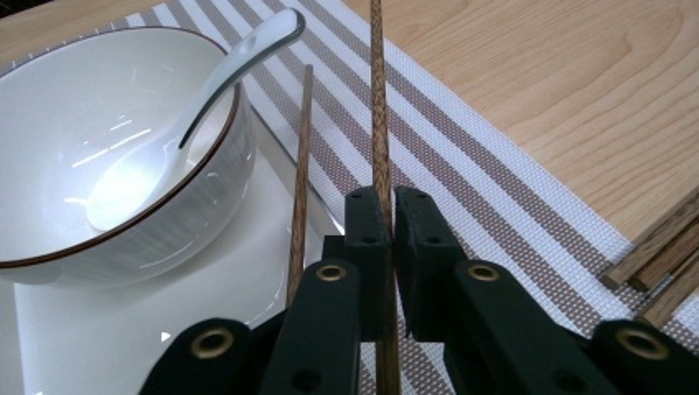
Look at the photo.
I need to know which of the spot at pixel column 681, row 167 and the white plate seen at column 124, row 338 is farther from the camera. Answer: spot at pixel column 681, row 167
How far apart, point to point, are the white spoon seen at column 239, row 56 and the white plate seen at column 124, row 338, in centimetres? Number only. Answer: 12.8
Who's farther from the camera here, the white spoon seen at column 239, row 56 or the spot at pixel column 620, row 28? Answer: spot at pixel column 620, row 28
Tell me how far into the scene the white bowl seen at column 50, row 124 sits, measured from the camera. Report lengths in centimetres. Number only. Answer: 15.9
